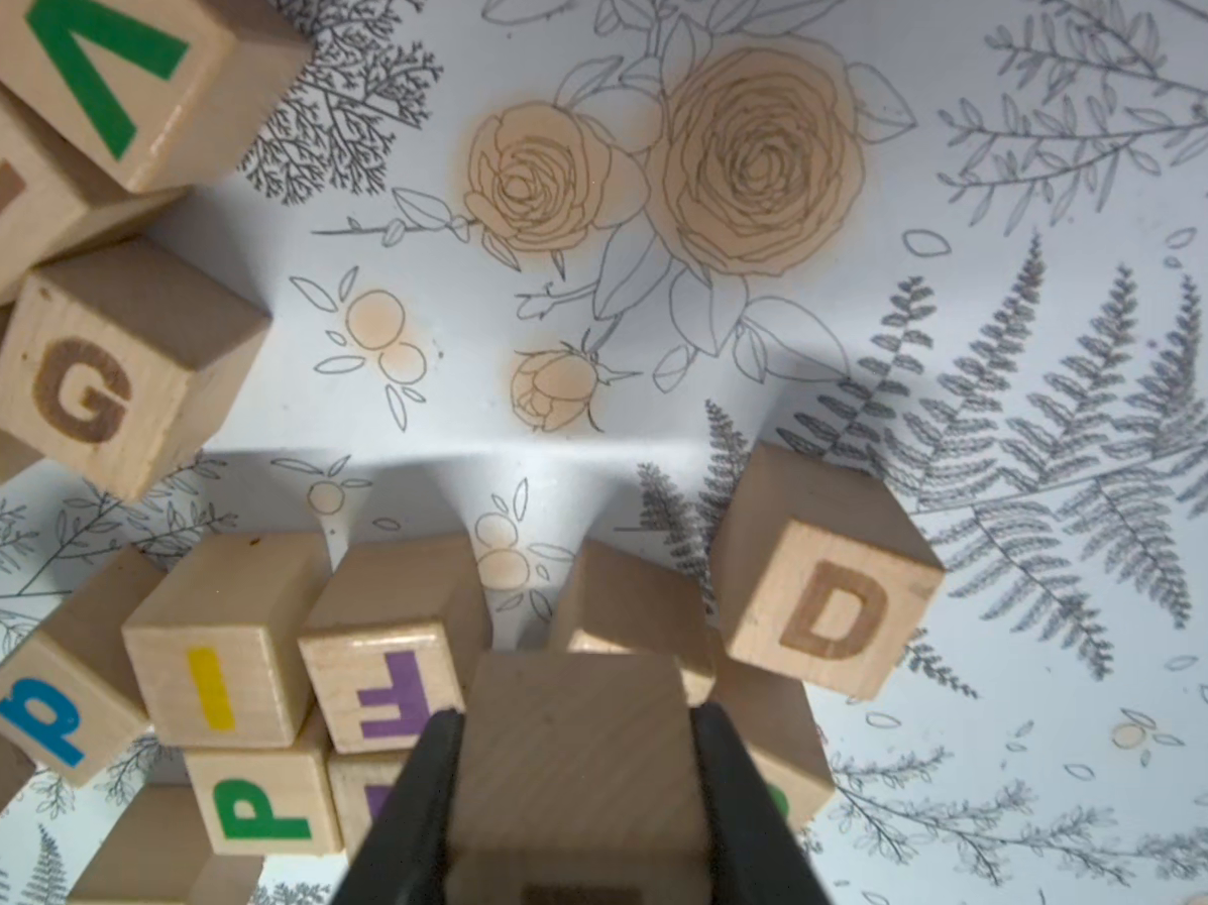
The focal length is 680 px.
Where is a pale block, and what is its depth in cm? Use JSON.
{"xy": [211, 635], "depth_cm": 12.9}
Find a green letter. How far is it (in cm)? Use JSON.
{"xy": [64, 16], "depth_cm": 9.6}
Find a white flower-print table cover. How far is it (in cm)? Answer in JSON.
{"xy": [1119, 4], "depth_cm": 11.5}
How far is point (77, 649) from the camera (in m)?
0.136
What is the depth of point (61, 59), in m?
0.098
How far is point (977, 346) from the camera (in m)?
0.135
